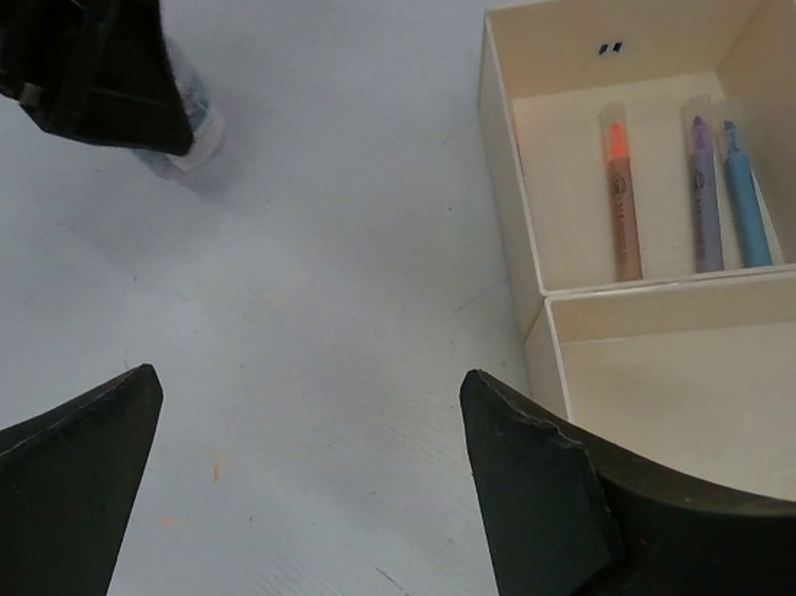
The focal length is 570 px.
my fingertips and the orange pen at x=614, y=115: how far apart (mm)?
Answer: ~298 millimeters
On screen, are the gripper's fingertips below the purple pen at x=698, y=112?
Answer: yes
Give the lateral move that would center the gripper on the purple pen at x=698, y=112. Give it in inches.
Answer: 8.7 inches right
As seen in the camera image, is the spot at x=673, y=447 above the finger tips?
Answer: no
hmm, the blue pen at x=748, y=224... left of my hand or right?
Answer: right
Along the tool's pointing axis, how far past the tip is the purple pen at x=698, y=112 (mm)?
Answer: ~224 millimeters
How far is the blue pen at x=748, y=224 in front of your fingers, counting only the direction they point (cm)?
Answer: ~14.9 centimeters
